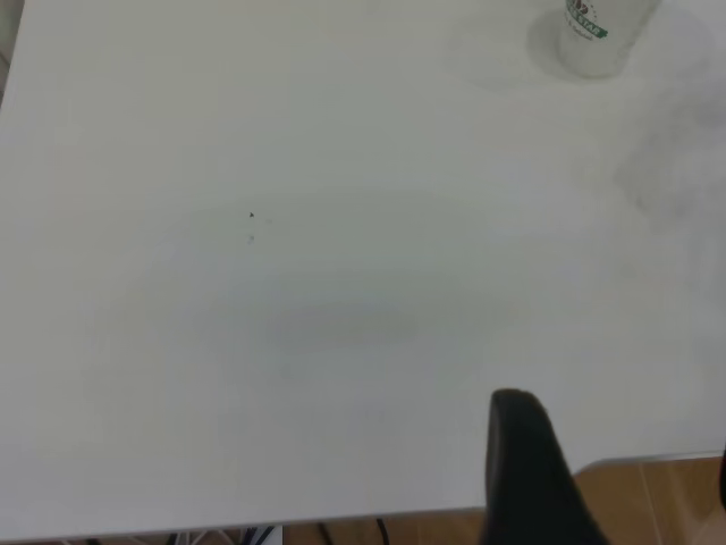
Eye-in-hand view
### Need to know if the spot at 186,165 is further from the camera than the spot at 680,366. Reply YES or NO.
YES.

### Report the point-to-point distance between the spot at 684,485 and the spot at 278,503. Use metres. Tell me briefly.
1.049 m or so.

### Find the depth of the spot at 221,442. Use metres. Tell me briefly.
About 0.476 m from the camera.

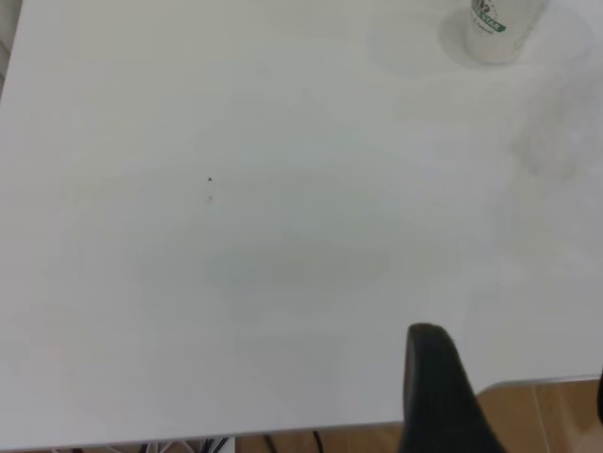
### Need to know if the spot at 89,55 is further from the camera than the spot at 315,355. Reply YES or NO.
YES.

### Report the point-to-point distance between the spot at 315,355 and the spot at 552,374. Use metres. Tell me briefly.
0.189 m or so.

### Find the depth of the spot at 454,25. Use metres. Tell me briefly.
About 0.627 m from the camera.

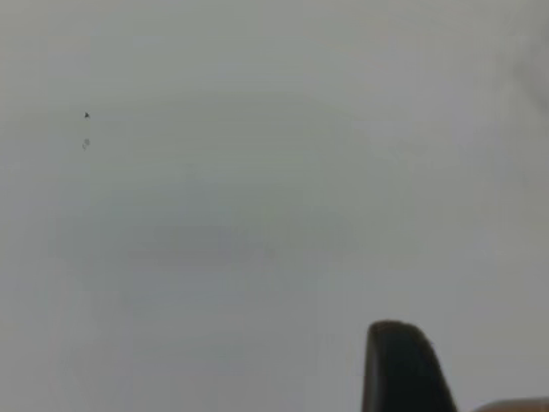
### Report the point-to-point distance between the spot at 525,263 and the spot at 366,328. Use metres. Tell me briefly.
0.106 m or so.

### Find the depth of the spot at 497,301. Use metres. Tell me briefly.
About 0.497 m from the camera.

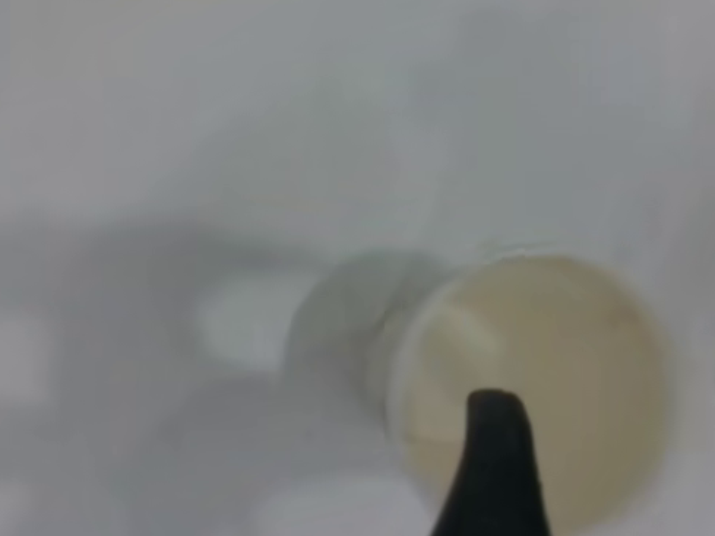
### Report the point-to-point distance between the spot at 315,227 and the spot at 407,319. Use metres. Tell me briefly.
0.056 m or so.

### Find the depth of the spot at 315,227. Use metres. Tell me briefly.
About 0.376 m from the camera.

